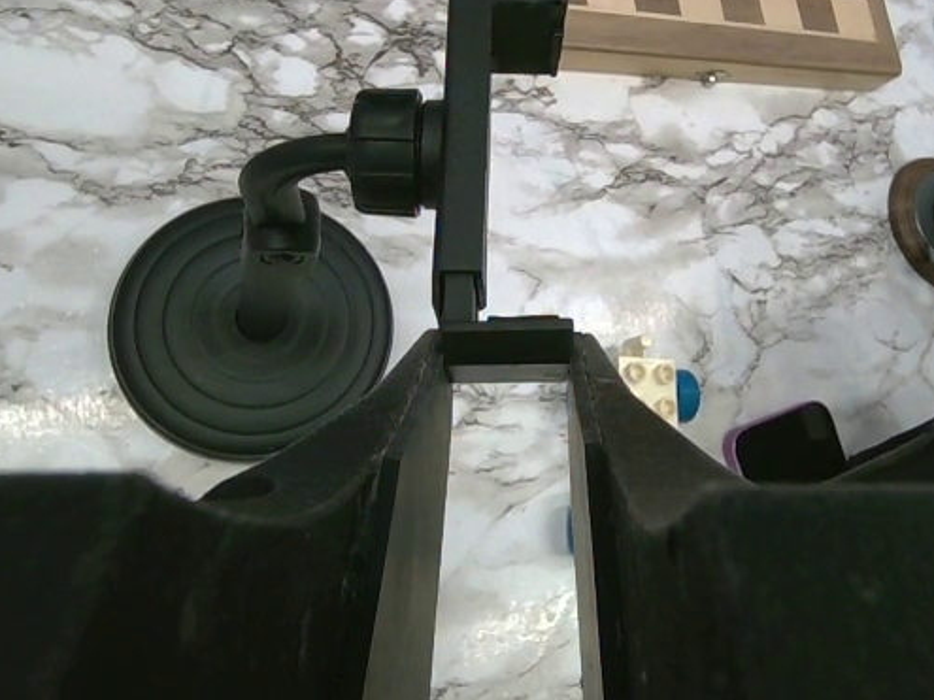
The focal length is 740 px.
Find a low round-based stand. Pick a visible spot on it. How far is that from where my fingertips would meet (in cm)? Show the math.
Where the fingertips would meet: at (513, 351), depth ≈ 14.9 cm
Low round-based stand: at (223, 391), depth ≈ 29.1 cm
Forward = object depth - fingertip depth = 29.1 - 14.9 = 14.2 cm
Right of the fingertips ≈ -12.0 cm
Down from the fingertips ≈ 3.4 cm
Straight-line distance = √(forward² + right² + down²) = √(14.2² + (-12.0)² + 3.4²) = 18.9 cm
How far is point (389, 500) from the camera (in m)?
0.083
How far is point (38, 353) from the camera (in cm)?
28.3
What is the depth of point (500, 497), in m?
0.339
